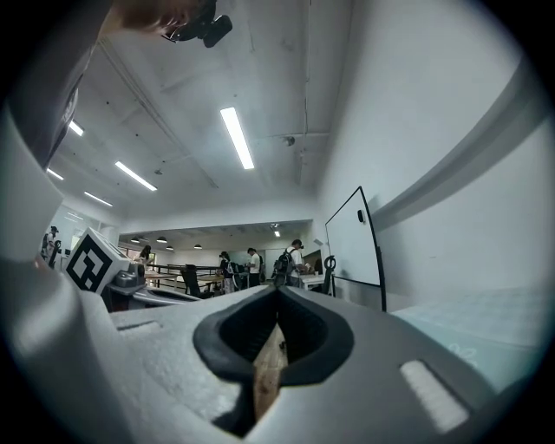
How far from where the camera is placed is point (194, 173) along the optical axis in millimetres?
3223

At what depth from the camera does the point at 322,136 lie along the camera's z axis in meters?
2.120

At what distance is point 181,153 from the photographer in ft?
8.476

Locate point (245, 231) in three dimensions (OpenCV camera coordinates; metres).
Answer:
(-1.277, 0.429, 5.192)

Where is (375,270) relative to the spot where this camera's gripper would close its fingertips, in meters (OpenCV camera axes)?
(0.846, 0.375, 0.833)

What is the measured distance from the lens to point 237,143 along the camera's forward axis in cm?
186.0

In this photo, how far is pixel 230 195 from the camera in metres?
3.749

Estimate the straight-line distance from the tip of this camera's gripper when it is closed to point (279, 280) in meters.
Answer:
2.693

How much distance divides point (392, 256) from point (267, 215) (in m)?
2.845

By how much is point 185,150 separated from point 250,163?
1.599 meters

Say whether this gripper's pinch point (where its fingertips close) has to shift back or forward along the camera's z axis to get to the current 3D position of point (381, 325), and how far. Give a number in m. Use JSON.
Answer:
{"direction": "back", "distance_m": 0.056}

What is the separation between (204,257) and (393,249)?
5594 mm

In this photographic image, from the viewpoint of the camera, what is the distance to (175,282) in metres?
2.908

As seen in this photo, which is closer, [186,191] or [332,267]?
[332,267]

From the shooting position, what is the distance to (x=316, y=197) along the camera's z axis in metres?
3.465

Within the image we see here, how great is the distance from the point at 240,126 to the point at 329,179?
69.98 inches

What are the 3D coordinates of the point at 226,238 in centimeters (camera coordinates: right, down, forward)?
(-202.8, 70.3, 502.6)

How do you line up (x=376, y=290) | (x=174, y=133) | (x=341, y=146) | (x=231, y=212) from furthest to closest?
(x=231, y=212) > (x=174, y=133) > (x=341, y=146) > (x=376, y=290)

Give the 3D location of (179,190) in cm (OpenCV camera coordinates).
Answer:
(-339.5, -104.1, 385.5)

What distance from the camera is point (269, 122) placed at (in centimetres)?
199.0

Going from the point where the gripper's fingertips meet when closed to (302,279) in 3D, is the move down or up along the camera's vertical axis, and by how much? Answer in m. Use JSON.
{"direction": "down", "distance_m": 1.149}

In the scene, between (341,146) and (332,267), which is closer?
(332,267)

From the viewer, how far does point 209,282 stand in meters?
2.860

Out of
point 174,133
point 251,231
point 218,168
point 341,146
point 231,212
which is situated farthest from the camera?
point 251,231

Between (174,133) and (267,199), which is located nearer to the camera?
(174,133)

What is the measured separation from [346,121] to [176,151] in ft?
11.584

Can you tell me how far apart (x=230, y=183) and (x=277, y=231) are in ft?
8.444
